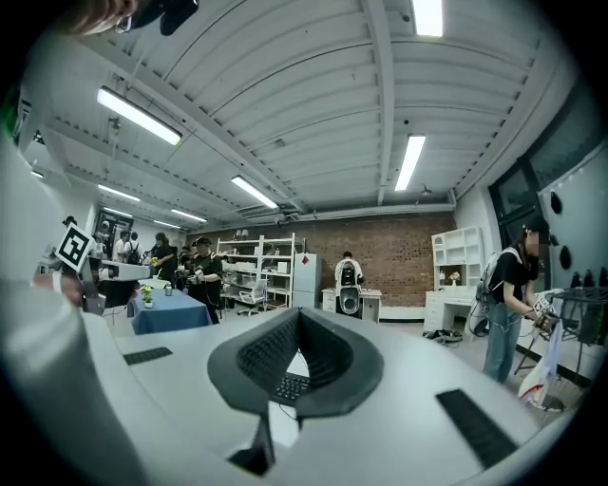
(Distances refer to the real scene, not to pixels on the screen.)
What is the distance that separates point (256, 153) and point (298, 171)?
0.81 m

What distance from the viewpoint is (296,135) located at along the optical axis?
169.0cm

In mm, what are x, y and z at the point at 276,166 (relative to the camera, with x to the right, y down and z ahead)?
(-420, -1285, 2368)

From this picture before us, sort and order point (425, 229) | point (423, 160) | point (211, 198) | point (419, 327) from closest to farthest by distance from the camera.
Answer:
point (423, 160)
point (419, 327)
point (425, 229)
point (211, 198)

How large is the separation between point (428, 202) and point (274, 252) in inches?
171.27

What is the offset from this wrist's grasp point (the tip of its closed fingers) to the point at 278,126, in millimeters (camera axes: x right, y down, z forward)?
(-272, -1498, 1449)

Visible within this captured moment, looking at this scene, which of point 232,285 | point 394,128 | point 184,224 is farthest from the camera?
point 184,224

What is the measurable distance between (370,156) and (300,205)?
2.12m

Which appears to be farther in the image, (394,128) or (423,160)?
(423,160)

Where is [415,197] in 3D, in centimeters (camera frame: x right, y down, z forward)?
(278.4, -99.1, 284.9)

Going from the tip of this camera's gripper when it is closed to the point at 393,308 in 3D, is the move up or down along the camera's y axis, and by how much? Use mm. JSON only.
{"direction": "down", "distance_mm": 1508}

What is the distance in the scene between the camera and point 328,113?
1332 millimetres

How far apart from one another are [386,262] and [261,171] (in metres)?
3.24

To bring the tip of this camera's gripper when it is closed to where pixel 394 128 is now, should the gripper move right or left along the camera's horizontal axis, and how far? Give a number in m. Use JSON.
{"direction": "right", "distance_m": 1.208}

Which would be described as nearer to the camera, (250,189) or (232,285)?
(250,189)

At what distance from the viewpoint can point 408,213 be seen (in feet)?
9.76

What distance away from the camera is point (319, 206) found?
3924 mm

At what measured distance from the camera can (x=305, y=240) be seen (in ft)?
13.01

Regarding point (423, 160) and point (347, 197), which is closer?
point (423, 160)

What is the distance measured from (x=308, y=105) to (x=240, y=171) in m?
1.75

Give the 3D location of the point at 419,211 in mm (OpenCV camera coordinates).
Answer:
(2714, -631, 2690)

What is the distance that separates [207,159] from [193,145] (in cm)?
39.1

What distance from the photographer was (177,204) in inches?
150.65

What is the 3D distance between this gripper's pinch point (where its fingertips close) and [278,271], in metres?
3.45

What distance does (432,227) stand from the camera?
266.6 centimetres

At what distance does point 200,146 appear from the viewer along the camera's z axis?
1.77m

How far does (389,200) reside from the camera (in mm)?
3177
